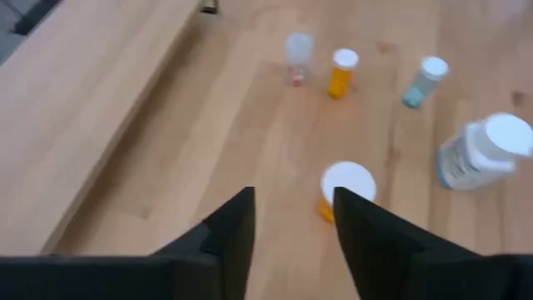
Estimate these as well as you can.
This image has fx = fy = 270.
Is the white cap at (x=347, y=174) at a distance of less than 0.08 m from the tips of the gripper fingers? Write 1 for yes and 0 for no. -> 0
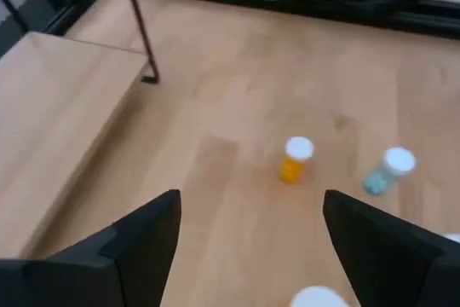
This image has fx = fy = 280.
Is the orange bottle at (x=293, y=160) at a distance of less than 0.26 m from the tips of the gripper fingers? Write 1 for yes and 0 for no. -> 1
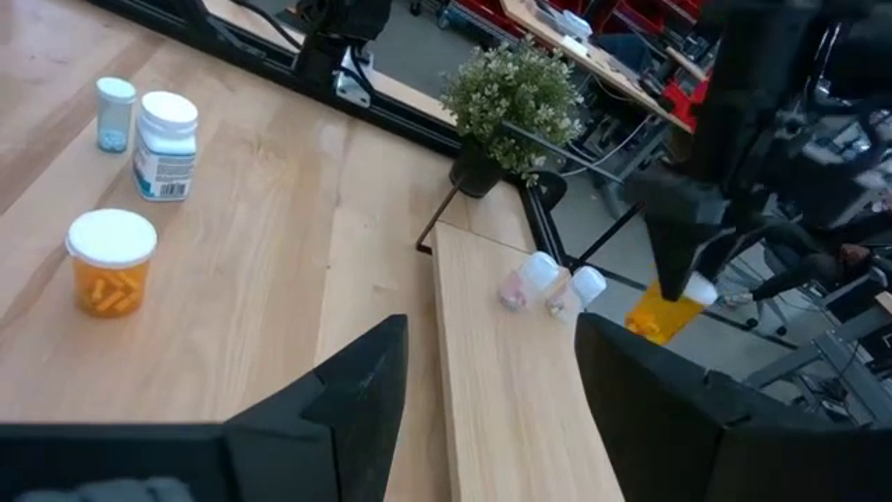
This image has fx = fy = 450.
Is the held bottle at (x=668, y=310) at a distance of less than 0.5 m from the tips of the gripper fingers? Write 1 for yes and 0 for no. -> 1
